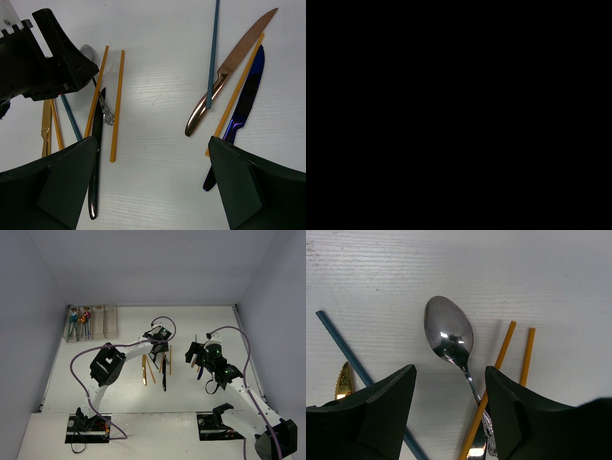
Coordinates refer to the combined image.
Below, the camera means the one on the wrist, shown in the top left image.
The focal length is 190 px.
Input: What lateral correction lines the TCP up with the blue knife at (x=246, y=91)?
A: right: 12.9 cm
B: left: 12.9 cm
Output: A
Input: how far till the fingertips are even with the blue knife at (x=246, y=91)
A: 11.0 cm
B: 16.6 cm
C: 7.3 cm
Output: A
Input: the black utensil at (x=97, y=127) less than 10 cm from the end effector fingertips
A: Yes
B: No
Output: B
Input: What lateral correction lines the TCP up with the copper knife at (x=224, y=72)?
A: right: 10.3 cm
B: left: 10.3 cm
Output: A
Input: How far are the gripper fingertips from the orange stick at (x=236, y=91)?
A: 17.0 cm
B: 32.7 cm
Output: A
